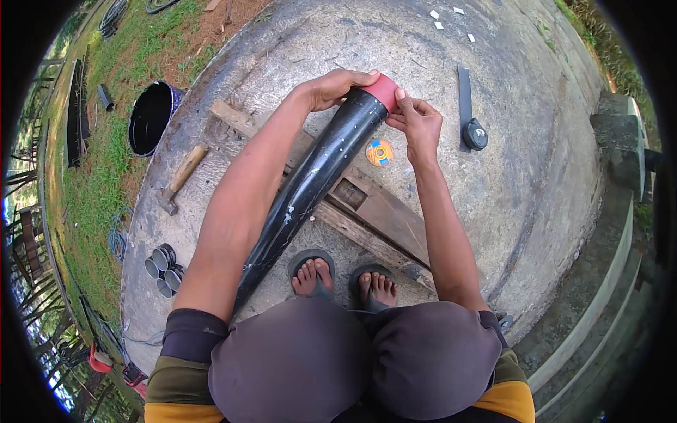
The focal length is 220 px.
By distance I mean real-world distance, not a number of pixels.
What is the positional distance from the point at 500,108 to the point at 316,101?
48.0 centimetres

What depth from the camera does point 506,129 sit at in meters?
0.409

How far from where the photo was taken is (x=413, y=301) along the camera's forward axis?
522 mm

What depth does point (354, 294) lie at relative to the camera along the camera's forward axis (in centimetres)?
48.8

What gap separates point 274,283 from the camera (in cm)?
50.6

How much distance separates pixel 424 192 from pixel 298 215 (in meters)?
0.205

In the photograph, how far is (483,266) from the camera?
1.618ft

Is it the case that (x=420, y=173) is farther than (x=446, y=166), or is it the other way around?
(x=446, y=166)

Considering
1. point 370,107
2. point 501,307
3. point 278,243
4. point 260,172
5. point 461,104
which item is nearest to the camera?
point 260,172

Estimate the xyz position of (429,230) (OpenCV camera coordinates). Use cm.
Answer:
(14.8, 2.6, 33.3)

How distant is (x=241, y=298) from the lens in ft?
1.239

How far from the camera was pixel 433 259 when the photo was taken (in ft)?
1.081

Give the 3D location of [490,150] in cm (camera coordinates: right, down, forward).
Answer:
(38.1, -16.0, 42.6)

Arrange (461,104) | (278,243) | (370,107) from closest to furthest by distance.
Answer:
(370,107), (278,243), (461,104)

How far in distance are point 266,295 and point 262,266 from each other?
0.638 ft

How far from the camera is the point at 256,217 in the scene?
0.254 m

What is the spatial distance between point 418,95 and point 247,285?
1.761ft

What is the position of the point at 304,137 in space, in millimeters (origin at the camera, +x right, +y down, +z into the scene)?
(-62, -140, 378)

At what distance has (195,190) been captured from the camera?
1.466 feet

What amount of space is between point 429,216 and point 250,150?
0.914 feet

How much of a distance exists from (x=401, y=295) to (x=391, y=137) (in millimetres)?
383

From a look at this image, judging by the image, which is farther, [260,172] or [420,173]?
[420,173]

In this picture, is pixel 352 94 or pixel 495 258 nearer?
pixel 352 94
